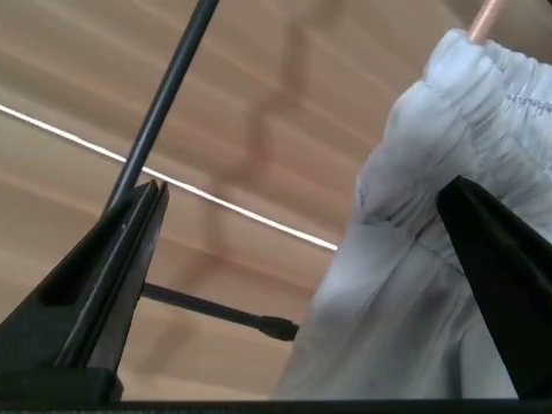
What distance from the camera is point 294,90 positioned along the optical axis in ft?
2.640

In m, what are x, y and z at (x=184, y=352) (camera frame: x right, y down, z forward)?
(-0.206, 0.327, 0.845)

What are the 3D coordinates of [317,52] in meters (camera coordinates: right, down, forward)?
(0.088, -0.330, 0.802)

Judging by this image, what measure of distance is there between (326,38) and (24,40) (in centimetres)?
55.6

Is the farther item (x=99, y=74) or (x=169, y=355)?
(x=169, y=355)

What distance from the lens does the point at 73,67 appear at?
24.97 inches

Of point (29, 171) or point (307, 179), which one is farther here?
point (307, 179)

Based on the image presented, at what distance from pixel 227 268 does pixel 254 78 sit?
417 millimetres

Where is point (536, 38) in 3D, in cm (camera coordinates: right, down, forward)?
(70.9, -46.0, 102.0)

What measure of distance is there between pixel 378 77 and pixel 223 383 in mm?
807

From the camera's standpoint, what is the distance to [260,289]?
90.3 cm

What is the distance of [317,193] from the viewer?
2.838 ft

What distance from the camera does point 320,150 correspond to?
0.850 meters

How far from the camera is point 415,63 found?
90.1 centimetres

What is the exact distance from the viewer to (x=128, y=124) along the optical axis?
0.692 m

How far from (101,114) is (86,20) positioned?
0.155 m

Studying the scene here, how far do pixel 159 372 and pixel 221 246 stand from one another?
0.998 feet

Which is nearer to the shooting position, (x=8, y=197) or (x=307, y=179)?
(x=8, y=197)

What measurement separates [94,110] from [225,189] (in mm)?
279

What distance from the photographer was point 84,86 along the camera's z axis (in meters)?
0.650

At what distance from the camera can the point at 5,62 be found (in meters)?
0.594
